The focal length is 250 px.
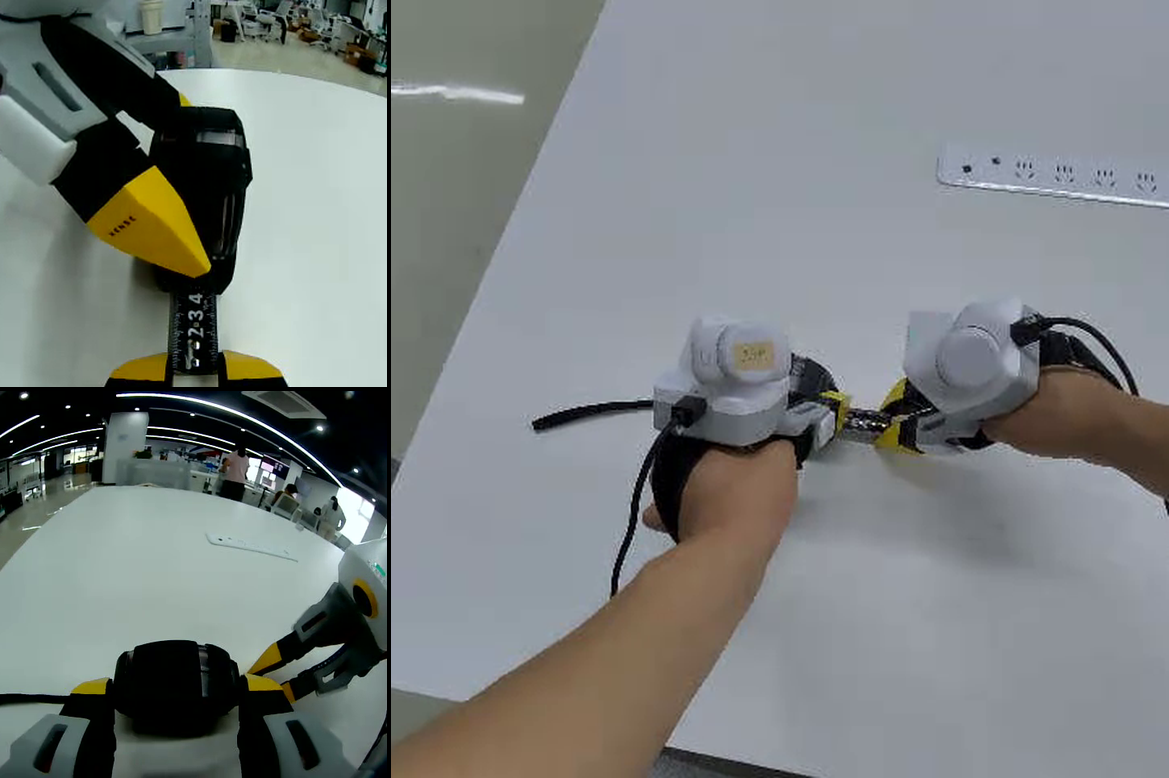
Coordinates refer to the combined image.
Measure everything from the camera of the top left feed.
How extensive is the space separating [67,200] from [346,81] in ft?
11.369

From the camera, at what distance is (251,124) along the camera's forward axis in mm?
269

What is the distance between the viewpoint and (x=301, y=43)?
148.01 inches

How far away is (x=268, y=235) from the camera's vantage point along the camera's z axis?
0.168 metres

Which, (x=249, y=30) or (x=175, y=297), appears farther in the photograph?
(x=249, y=30)

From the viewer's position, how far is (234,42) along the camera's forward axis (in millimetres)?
3504

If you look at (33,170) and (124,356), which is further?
(124,356)

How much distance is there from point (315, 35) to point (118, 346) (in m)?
5.213

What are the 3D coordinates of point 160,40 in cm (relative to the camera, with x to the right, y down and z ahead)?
(-10.9, -52.2, 73.8)

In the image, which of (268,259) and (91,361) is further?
(268,259)

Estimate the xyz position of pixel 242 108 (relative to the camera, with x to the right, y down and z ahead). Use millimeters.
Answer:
(59, -106, 295)

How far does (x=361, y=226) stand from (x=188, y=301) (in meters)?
0.151

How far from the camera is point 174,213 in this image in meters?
0.089

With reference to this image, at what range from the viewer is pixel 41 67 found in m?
0.071

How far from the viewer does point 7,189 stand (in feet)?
0.704

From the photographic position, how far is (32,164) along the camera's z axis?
0.069 metres

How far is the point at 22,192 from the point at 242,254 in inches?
8.35
